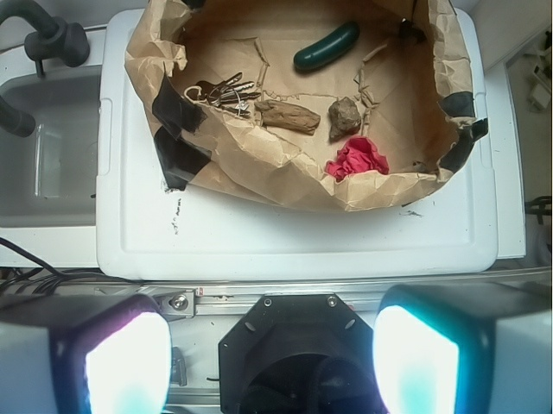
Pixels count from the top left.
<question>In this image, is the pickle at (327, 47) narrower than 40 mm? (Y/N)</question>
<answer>Y.</answer>
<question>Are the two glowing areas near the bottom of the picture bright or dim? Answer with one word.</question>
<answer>Bright</answer>
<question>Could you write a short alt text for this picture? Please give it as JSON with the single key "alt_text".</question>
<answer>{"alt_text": "An open paper bag on a white surface holding several small items, seen from above a robotic gripper"}</answer>
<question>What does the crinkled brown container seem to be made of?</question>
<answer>It seems to be made of brown paper.</answer>
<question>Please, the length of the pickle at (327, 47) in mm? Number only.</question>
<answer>80</answer>
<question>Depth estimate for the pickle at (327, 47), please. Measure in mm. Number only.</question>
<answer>280</answer>
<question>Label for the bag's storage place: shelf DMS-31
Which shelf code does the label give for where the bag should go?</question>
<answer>Shelf DMS-31</answer>
